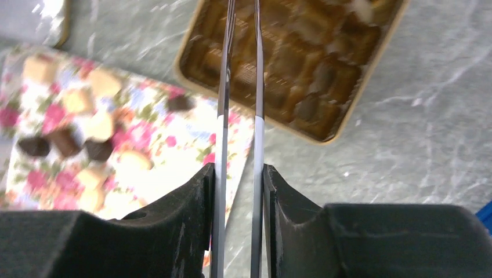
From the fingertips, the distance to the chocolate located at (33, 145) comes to 30.8 centimeters.
